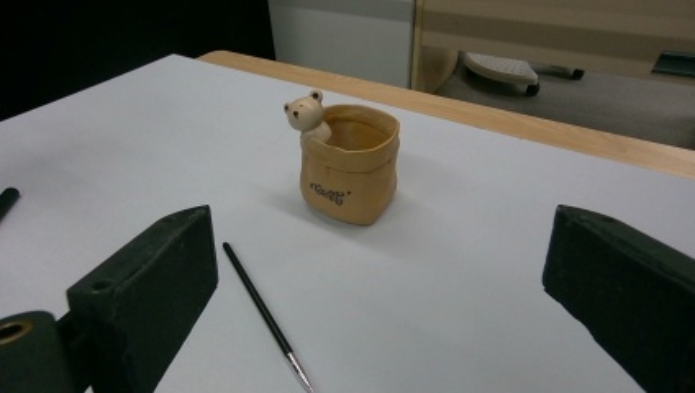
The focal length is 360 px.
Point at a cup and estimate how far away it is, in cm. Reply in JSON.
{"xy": [351, 167], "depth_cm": 26.0}
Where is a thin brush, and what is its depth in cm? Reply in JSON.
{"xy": [263, 311], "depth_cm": 24.1}
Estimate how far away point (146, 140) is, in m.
0.425
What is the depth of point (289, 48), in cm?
169.7
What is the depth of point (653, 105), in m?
1.627
